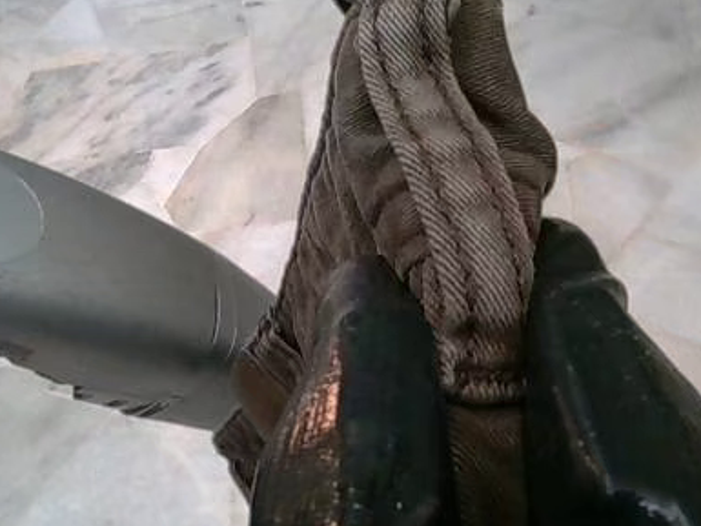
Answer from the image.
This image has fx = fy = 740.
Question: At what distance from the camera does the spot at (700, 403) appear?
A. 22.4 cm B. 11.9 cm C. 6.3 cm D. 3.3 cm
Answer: C. 6.3 cm

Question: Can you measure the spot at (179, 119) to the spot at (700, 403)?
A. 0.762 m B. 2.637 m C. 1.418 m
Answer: C. 1.418 m

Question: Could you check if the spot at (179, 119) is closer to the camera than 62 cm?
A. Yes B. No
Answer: B. No

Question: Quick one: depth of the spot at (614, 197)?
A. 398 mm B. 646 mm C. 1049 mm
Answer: C. 1049 mm

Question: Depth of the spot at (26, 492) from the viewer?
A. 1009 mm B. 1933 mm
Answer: A. 1009 mm

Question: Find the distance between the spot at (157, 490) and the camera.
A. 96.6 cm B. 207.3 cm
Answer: A. 96.6 cm

